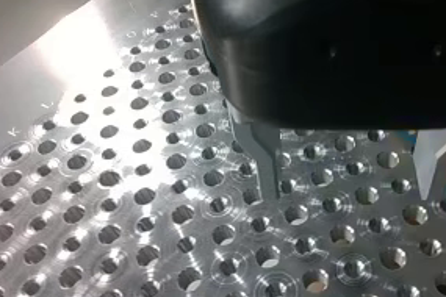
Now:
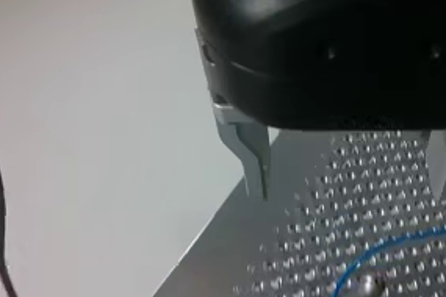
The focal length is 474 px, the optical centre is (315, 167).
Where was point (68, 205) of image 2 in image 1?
out of view
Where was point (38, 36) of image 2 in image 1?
out of view
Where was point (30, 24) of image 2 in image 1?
out of view
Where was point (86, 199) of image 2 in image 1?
out of view
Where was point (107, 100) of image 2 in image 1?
out of view
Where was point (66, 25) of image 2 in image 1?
out of view
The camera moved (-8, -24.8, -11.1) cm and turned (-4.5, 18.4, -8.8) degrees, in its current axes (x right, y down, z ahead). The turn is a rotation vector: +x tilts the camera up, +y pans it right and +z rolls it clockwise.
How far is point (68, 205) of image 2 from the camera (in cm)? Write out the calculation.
Same point in image 1: out of view, so can't triangulate
Depth by eye ≈ 36.8 cm
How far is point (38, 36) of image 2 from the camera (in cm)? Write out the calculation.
Same point in image 1: out of view, so can't triangulate
Depth by eye ≈ 45.1 cm
